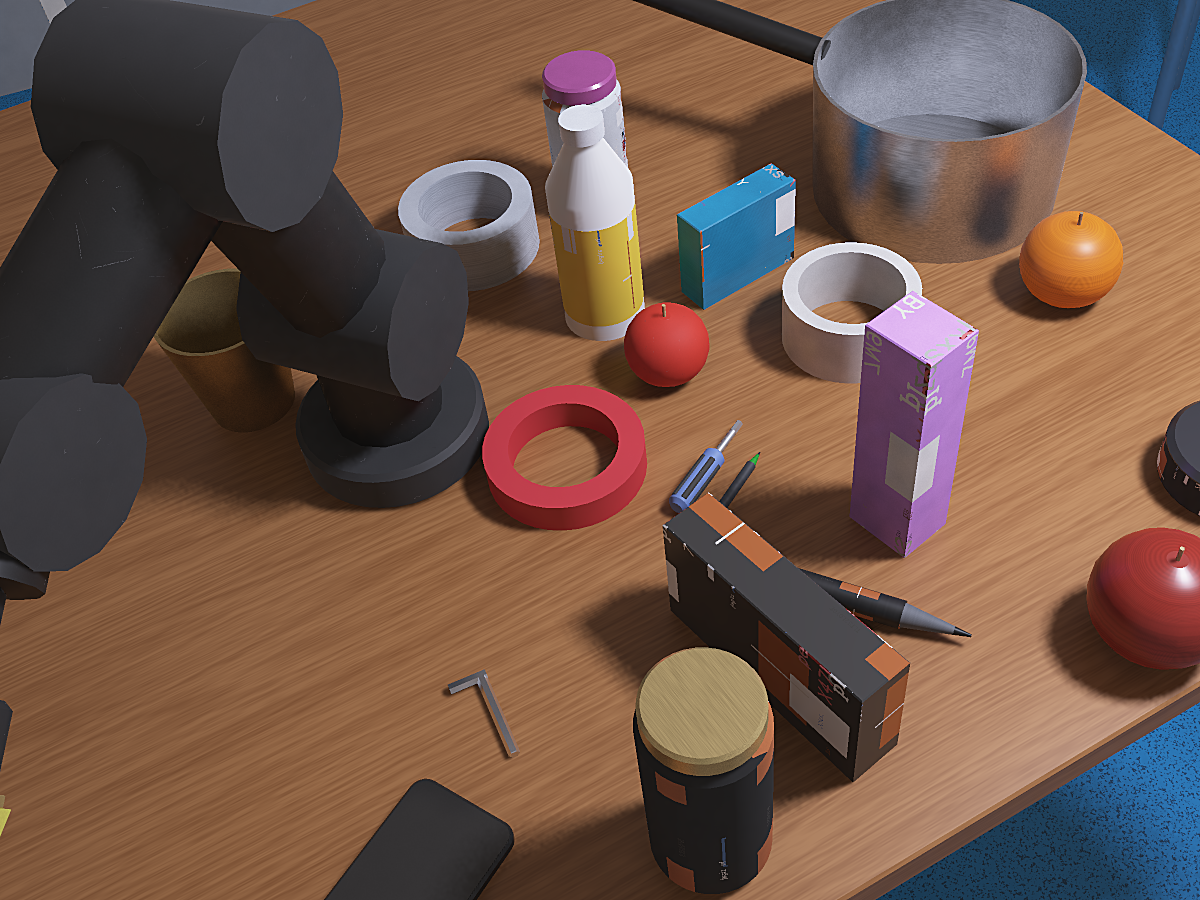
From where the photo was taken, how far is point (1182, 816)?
1618 mm

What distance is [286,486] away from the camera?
909mm

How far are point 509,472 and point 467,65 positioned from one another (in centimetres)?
54.4

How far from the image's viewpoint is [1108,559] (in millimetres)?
734

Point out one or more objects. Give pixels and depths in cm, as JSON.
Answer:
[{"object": "screwdriver", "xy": [701, 473], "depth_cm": 86.0}]

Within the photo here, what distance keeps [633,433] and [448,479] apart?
0.428ft

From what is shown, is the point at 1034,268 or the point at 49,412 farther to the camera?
the point at 1034,268

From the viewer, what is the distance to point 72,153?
2.047 ft

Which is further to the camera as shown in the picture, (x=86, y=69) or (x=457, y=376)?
(x=457, y=376)

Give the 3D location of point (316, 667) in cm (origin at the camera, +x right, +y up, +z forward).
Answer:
(-17.7, -13.6, 80.7)

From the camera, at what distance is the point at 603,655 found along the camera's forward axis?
2.603 feet

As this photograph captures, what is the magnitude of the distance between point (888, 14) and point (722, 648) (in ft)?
1.858

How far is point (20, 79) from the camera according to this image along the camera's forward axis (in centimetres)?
299.6

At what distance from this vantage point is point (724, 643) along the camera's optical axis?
766 millimetres

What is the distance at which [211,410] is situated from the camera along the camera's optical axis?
0.935 m

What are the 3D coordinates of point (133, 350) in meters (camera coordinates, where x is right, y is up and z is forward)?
(-0.233, 0.050, 0.646)

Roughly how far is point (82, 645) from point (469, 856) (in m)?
0.308
